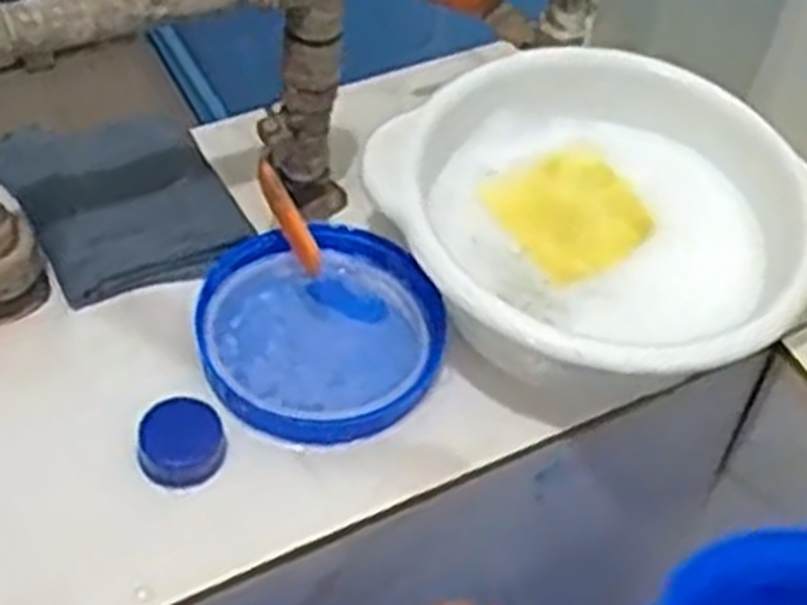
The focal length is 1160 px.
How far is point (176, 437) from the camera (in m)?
0.52
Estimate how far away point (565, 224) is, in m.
0.59
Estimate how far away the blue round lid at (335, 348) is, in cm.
57.1
